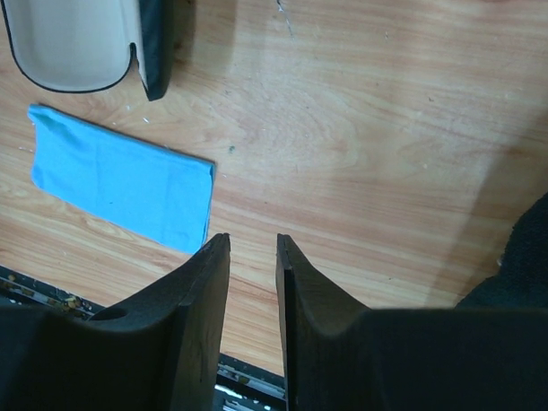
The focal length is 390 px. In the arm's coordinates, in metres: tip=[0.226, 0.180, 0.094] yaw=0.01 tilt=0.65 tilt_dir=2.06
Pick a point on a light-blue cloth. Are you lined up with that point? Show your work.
Light-blue cloth: pixel (143, 186)
Going straight down, the gripper lands at: (302, 189)
Error right in the image ≈ -0.107 m
Error up in the image ≈ -0.008 m
Image right, in the arm's axes = (cos(yaw), sin(yaw)) = (cos(0.01), sin(0.01)) = (1.000, 0.010)
Image up, in the arm's axes = (-sin(yaw), cos(yaw)) = (-0.010, 1.000)
Move = error right × image right + error up × image up = -0.107 × (1.000, 0.010) + (-0.008) × (-0.010, 1.000) = (-0.107, -0.009) m
New position = tip + move = (0.226, 0.180) + (-0.107, -0.009) = (0.119, 0.171) m
Length of the move = √((-0.107)² + (-0.009)²) = 0.107 m
Lined up (within 0.02 m)? 0.107 ≥ 0.02, so no
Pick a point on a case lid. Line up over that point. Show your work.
Case lid: pixel (84, 24)
Going straight down, the gripper lands at: (302, 189)
Error right in the image ≈ -0.135 m
Error up in the image ≈ 0.091 m
Image right, in the arm's axes = (cos(yaw), sin(yaw)) = (cos(0.01), sin(0.01)) = (1.000, 0.010)
Image up, in the arm's axes = (-sin(yaw), cos(yaw)) = (-0.010, 1.000)
Move = error right × image right + error up × image up = -0.135 × (1.000, 0.010) + 0.091 × (-0.010, 1.000) = (-0.136, 0.090) m
New position = tip + move = (0.226, 0.180) + (-0.136, 0.090) = (0.090, 0.270) m
Length of the move = √((-0.136)² + 0.090²) = 0.163 m
Lined up before moving (within 0.02 m)? 0.163 ≥ 0.02, so no
